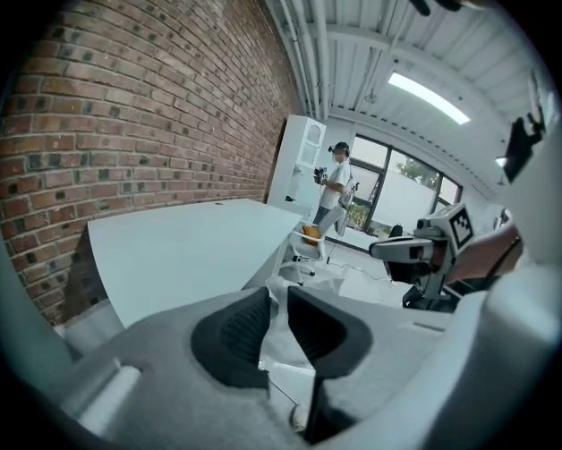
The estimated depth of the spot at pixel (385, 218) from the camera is 2.90 m.
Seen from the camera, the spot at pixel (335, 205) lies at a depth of 1.67 m.
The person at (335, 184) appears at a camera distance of 1.57 m.
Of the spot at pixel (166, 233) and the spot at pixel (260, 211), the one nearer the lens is the spot at pixel (166, 233).
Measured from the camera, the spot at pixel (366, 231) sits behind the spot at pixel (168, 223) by 2.59 m.
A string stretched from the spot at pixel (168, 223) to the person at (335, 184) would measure 1.66 m.
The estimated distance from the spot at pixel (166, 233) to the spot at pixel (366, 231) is 3.65 m.
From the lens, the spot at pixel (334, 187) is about 1.59 m away.
